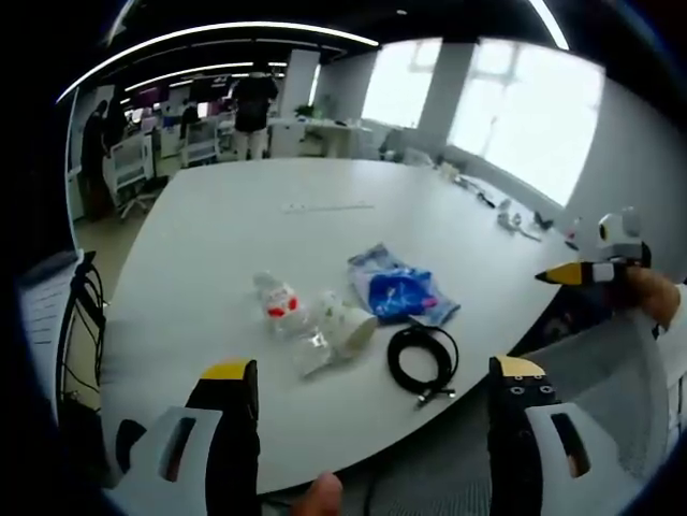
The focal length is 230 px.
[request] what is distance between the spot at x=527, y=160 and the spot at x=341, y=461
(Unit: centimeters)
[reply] About 278.3 centimeters apart.
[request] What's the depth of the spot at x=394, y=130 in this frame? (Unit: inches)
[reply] I'd estimate 105.6 inches.
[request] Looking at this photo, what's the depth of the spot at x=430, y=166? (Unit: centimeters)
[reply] Roughly 207.7 centimeters.
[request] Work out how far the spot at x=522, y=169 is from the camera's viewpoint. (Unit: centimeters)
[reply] About 190.5 centimeters.
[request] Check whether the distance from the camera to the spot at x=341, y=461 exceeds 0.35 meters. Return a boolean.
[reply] false
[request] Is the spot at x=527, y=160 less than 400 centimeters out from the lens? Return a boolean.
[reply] true
